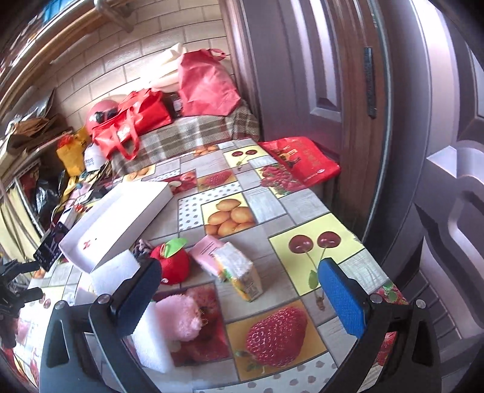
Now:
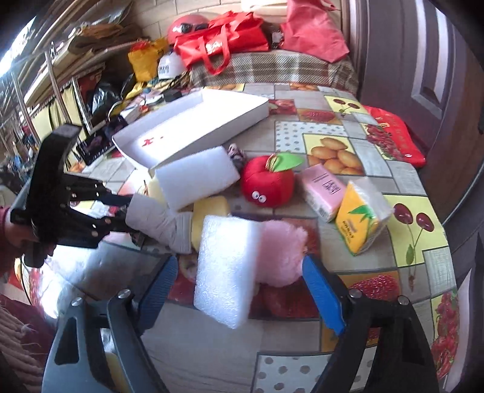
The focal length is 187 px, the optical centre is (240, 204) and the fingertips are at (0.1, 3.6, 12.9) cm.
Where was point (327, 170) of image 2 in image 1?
[214, 238]
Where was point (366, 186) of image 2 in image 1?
[227, 252]
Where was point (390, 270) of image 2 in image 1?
[292, 301]
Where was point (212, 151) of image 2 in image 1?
[122, 253]
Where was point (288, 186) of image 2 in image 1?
[182, 265]
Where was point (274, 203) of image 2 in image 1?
[176, 280]
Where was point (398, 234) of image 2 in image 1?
[295, 266]
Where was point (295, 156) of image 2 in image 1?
[180, 240]
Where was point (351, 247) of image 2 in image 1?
[242, 297]
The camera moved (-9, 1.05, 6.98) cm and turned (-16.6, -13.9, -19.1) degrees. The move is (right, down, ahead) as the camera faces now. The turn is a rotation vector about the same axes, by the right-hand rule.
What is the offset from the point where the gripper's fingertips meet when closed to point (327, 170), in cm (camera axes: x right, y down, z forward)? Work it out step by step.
In image 1: (214, 238)
Lens distortion: too large to triangulate
Estimated depth: about 22.9 cm
Right of the camera: about 11.7 cm
Down from the camera: about -4.6 cm
Offset = (right, down, depth) - fingertips = (11.7, -4.6, 22.9) - (0.1, 3.6, 12.9) = (11.6, -8.2, 10.0) cm
Between the fingers? no
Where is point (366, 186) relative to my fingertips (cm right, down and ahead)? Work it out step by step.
In image 1: (227, 252)
Lens distortion: too large to triangulate
Estimated depth: about 14.5 cm
Right of the camera: about 11.8 cm
Down from the camera: about -1.7 cm
Offset = (right, down, depth) - fingertips = (11.8, -1.7, 14.5) - (0.1, 3.6, 12.9) = (11.7, -5.3, 1.6) cm
Between the fingers? no
